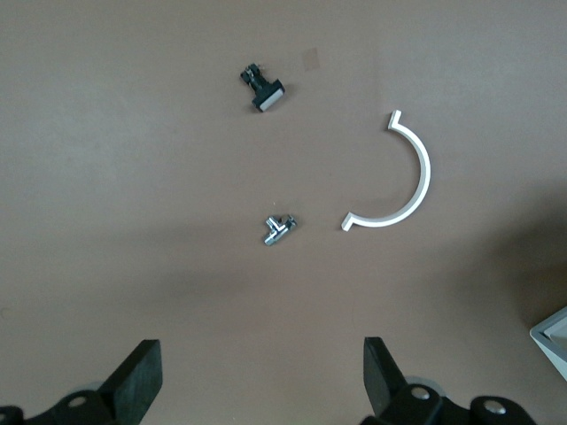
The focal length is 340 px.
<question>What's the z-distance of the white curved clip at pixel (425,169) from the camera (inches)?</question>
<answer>Close to 20.3 in.</answer>
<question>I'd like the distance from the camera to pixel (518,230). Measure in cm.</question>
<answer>It's roughly 54.2 cm from the lens.</answer>
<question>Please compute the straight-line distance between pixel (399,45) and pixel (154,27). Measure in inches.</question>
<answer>About 14.3 in, straight-line.</answer>
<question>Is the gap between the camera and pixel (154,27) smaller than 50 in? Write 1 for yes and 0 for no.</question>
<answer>1</answer>
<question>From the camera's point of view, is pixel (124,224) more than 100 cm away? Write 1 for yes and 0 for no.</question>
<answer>0</answer>
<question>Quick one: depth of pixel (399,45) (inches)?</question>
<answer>Somewhere near 19.7 in.</answer>
